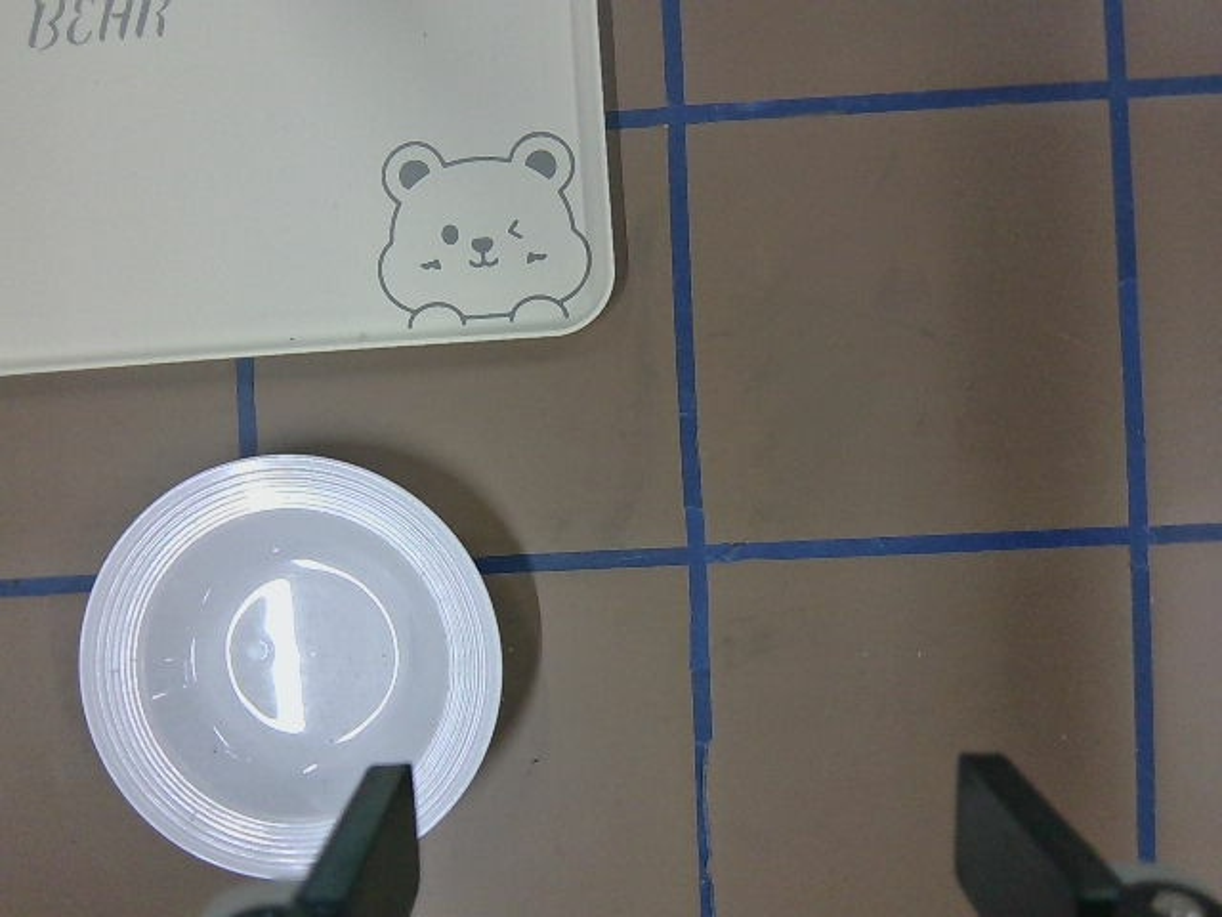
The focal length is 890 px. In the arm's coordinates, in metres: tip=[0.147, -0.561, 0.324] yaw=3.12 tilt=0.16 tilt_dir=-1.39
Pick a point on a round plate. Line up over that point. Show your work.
Round plate: pixel (291, 635)
Spot straight below the gripper: (660, 591)
Gap right in the picture ≈ -0.202 m
Gap up in the picture ≈ -0.020 m
Picture right, in the arm's axes = (cos(yaw), sin(yaw)) = (cos(3.12), sin(3.12)) = (-1.000, 0.022)
Picture up, in the arm's axes = (-sin(yaw), cos(yaw)) = (-0.022, -1.000)
Move = gap right × picture right + gap up × picture up = -0.202 × (-1.000, 0.022) + (-0.020) × (-0.022, -1.000) = (0.202, 0.016) m
Target = tip + move = (0.147, -0.561) + (0.202, 0.016) = (0.349, -0.545) m
Length of the move = √(0.202² + 0.016²) = 0.203 m
Already lined up (within 0.02 m)? 0.203 ≥ 0.02, so no
